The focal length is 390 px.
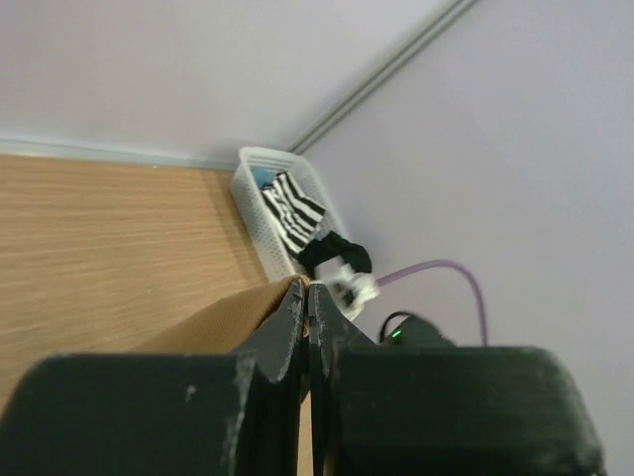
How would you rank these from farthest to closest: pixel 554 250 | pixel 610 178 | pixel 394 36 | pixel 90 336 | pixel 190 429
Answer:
1. pixel 394 36
2. pixel 554 250
3. pixel 610 178
4. pixel 90 336
5. pixel 190 429

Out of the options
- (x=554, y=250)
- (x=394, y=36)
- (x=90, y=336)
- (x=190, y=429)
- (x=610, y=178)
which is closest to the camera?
(x=190, y=429)

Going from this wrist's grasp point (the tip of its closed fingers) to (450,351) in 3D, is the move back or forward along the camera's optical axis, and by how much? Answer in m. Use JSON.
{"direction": "back", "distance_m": 0.115}

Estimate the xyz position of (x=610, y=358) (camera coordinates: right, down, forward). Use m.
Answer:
(0.520, 0.210, 0.682)

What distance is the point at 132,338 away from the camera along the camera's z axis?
1.953 ft

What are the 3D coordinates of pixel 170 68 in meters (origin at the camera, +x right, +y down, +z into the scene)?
(-0.239, -0.278, 0.628)

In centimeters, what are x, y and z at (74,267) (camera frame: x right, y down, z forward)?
(-36.9, 4.1, 58.5)

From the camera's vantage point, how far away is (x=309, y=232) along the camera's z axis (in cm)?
96.6

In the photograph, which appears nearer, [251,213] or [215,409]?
[215,409]

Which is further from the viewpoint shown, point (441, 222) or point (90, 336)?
point (441, 222)

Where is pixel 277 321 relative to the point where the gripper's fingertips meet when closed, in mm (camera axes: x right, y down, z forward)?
(-7, 3, -48)

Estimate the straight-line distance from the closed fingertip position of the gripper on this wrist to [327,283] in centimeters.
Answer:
22.6

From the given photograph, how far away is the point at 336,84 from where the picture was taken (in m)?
0.876

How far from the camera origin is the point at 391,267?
92.5 centimetres

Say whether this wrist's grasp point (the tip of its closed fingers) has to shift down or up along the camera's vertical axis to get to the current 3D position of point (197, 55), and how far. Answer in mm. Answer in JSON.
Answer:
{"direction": "up", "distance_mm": 319}

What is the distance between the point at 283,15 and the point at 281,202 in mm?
413

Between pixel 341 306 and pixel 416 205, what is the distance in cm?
55.9

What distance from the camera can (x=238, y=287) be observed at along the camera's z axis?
0.795 m

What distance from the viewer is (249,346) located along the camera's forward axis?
0.085 meters

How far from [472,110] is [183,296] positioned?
672 millimetres

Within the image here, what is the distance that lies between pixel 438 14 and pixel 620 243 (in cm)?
56.0

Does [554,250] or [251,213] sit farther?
[251,213]

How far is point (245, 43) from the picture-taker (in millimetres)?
650

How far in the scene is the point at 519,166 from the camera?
749 millimetres

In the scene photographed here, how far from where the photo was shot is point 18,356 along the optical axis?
484 millimetres

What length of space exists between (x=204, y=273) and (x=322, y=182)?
420 millimetres

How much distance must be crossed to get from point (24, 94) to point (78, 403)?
27.32 inches
